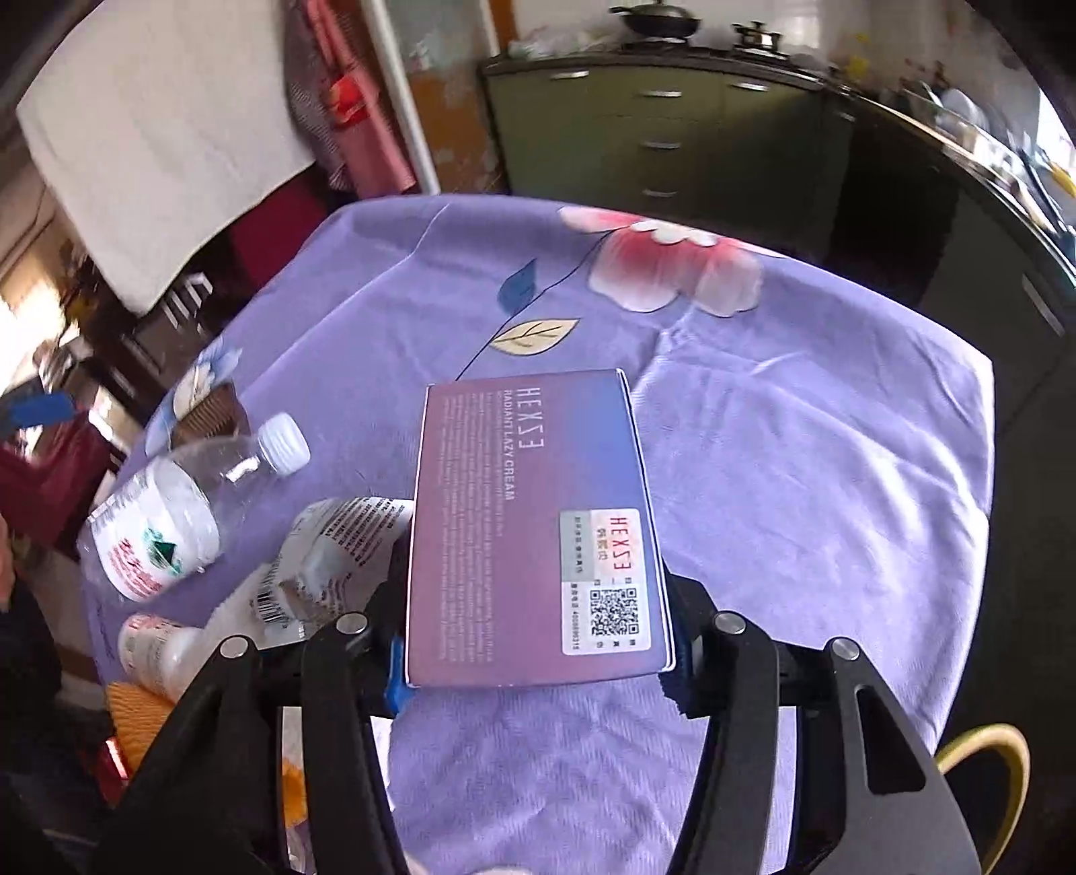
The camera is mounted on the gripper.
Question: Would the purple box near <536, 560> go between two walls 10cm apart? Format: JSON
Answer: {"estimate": true}

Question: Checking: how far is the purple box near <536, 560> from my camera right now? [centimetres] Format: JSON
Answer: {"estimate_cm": 8}

